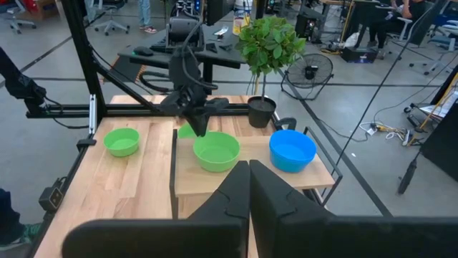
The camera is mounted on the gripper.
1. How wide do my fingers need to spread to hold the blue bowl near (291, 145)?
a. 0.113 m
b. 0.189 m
a
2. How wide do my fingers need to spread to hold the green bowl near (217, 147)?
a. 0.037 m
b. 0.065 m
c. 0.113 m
c
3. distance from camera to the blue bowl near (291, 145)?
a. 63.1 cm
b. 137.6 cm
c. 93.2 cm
a
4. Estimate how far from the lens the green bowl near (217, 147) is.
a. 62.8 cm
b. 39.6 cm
a
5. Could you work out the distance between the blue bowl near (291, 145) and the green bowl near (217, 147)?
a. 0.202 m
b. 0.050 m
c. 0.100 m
a
